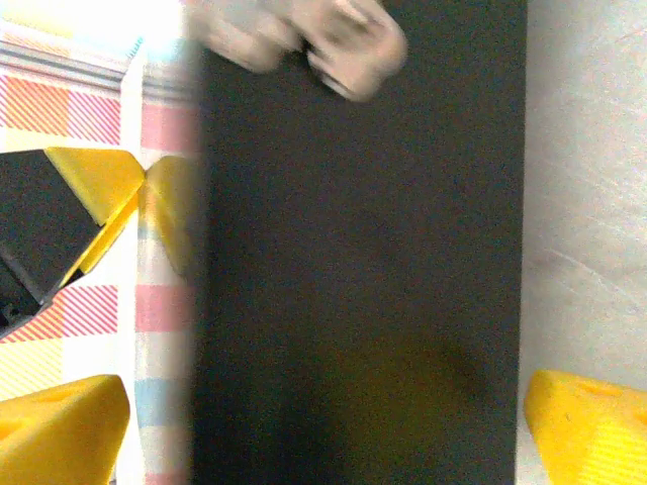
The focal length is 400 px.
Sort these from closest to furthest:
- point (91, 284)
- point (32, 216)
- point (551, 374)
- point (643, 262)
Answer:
1. point (551, 374)
2. point (643, 262)
3. point (32, 216)
4. point (91, 284)

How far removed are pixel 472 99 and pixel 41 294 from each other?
161mm

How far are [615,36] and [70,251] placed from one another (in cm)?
19.6

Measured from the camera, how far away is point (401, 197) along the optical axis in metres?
0.096

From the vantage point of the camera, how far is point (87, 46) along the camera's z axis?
0.634 m

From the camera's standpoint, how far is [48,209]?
0.148 metres

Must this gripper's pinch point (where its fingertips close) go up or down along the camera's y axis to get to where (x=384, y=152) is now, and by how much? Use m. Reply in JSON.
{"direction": "up", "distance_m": 0.057}

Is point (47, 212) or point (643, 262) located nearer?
point (643, 262)

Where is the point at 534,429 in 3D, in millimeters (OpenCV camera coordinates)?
(49, 43, 90)

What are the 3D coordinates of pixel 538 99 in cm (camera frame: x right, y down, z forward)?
(7.3, -4.8, 13.1)

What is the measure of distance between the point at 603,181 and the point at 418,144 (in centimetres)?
6.2

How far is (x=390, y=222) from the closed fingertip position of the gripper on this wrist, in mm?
43

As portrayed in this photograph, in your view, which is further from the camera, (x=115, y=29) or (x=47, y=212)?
(x=115, y=29)

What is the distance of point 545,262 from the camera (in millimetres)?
128

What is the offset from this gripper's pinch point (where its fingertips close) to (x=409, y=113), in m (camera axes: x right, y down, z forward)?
(0.021, -0.067, 0.005)

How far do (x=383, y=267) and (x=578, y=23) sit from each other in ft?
0.337

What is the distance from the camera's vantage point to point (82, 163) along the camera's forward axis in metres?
0.157

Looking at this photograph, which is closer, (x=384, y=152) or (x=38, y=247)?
(x=384, y=152)

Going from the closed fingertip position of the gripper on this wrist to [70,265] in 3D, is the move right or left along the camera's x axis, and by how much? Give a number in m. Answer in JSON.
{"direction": "left", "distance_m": 0.097}

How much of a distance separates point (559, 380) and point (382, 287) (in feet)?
0.134

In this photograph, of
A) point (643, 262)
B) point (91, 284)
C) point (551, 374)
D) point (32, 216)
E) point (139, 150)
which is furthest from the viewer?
point (91, 284)

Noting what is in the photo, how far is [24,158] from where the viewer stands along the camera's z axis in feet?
0.474

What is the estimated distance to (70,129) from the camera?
0.698 meters

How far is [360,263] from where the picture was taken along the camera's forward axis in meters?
0.092

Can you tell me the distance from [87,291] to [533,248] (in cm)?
74.7

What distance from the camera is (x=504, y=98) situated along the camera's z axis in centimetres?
11.0

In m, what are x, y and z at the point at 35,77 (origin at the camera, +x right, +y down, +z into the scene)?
(-0.480, -0.283, 0.668)
